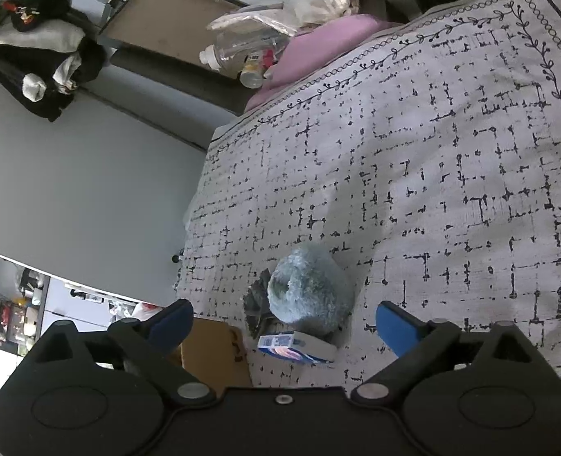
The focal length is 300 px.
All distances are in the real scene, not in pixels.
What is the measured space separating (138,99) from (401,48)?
1355 mm

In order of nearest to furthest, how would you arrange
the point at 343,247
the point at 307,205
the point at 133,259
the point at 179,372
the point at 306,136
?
the point at 179,372 → the point at 343,247 → the point at 307,205 → the point at 306,136 → the point at 133,259

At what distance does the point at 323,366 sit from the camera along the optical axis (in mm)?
281

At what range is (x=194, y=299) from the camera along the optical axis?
0.536 meters

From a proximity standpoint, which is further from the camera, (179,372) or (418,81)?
(418,81)

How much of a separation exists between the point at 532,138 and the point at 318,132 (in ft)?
0.934

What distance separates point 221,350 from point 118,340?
1.046 feet

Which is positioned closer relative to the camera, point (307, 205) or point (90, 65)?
point (307, 205)

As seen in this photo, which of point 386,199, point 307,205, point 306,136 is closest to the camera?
point 386,199

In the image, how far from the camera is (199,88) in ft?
2.227

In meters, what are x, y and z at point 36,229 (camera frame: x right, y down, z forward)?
(-1.085, 0.004, 1.042)

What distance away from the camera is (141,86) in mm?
1205

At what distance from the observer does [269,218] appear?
0.446 m

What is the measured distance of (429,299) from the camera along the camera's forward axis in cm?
22.6

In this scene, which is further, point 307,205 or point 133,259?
point 133,259

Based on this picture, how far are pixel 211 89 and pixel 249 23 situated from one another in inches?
7.67

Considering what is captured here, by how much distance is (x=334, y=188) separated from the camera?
1.179ft

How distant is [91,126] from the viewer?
1.252 m

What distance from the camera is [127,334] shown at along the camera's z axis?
0.257 feet

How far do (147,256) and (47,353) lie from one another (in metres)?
1.476

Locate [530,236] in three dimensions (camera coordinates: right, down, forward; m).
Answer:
(0.189, 0.006, 0.175)

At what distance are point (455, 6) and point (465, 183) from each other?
27.0cm

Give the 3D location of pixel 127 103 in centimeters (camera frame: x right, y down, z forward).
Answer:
(-77.8, -63.3, 132.7)
